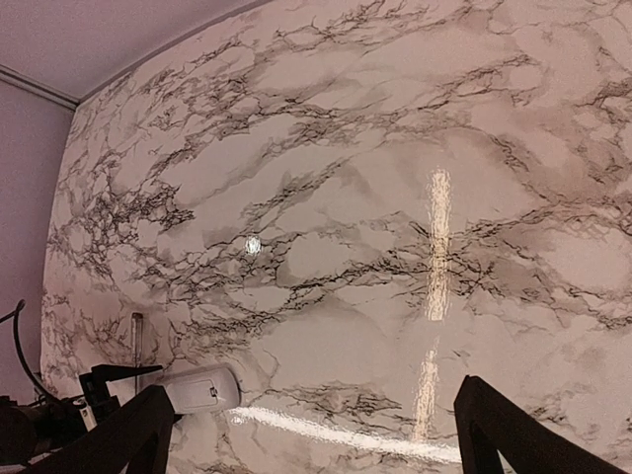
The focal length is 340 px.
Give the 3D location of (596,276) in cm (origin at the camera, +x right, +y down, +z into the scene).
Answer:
(22.6, 3.2, 19.8)

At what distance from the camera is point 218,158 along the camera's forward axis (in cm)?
39.7

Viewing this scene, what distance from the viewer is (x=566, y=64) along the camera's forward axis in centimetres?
22.5

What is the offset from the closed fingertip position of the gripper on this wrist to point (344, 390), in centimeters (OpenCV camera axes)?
(3.0, 8.7, 18.6)

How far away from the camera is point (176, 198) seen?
0.422 metres

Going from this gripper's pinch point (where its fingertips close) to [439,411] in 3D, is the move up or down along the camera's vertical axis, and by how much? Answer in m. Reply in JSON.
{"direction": "down", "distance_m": 0.093}

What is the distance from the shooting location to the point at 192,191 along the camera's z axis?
0.409m

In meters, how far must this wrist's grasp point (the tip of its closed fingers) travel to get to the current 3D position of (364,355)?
0.196

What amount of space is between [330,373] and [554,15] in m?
0.420

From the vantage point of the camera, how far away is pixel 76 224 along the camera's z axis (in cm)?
57.0

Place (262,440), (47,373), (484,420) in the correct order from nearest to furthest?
1. (484,420)
2. (262,440)
3. (47,373)

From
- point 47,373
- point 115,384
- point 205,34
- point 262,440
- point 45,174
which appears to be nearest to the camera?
point 262,440

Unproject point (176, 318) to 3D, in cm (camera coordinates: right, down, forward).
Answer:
(-16.2, 10.3, 38.8)

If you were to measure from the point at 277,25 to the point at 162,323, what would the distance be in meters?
0.419

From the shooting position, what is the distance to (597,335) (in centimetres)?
18.9

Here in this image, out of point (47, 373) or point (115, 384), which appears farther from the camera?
point (47, 373)

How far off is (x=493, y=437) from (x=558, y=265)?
208 mm

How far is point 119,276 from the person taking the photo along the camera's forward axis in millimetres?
461

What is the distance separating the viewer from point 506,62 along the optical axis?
254mm

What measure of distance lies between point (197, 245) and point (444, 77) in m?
0.325

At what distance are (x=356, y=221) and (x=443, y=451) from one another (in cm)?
21.7

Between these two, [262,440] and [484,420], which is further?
[262,440]

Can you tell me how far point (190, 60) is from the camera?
473 millimetres

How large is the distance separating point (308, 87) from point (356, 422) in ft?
1.119

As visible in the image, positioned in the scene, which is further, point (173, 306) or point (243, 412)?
point (173, 306)

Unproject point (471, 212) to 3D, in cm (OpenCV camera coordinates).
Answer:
(13.3, -1.8, 25.5)

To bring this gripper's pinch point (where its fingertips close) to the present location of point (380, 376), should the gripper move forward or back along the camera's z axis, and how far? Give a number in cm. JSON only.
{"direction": "forward", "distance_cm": 17.3}
